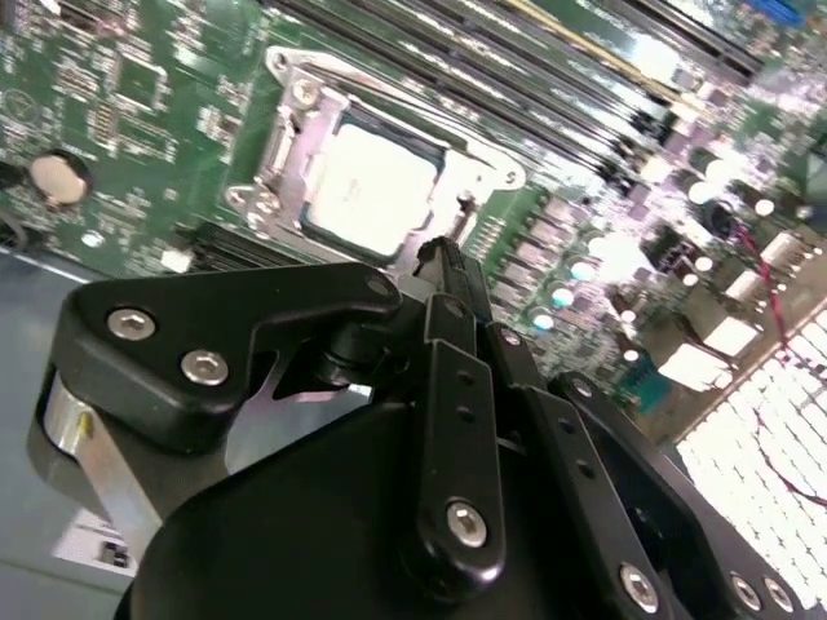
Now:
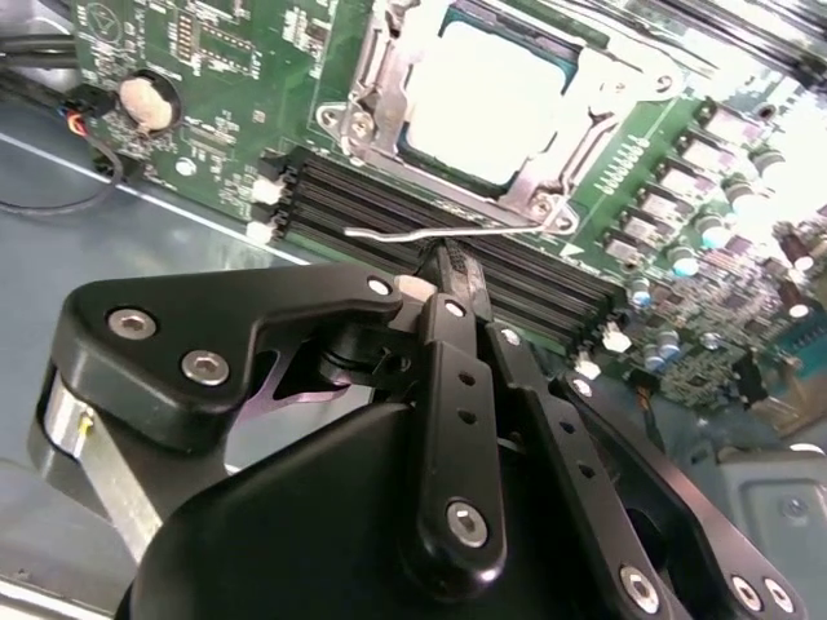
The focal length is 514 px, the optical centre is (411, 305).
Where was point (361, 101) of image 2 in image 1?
[266, 183]
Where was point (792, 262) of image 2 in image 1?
[620, 316]
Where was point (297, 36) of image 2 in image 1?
[210, 128]
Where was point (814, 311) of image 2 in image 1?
[643, 356]
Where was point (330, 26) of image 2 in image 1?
[240, 122]
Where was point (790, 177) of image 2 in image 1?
[609, 249]
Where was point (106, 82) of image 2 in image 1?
[16, 158]
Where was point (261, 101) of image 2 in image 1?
[174, 181]
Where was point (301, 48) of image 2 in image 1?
[214, 138]
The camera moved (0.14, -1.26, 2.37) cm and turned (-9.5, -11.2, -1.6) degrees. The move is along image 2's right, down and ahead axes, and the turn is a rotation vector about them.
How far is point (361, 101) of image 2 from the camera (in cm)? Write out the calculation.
Match in image 1: (266, 183)
Lens distortion: small
Corrected for the turn = (266, 183) rotated by (9.5, 11.2, 1.6) degrees = (370, 92)
Parallax in x = 370 - 361 = 9 px, too small to triangulate
Estimated depth ≈ 17.3 cm
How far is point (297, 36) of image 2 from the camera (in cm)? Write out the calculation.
Match in image 1: (210, 128)
Lens distortion: small
Corrected for the turn = (210, 128) rotated by (9.5, 11.2, 1.6) degrees = (315, 35)
Parallax in x = 315 - 297 = 18 px
Pixels from centre = 315 - 411 = -96 px
Depth = (focal length · move right - pixels from centre · move ahead) / parallax = (514 · 0.14 - (-96) · 2.37) / 18 = (71.96 - (-227.52)) / 18 = 299.48 / 18 = 16.6 cm
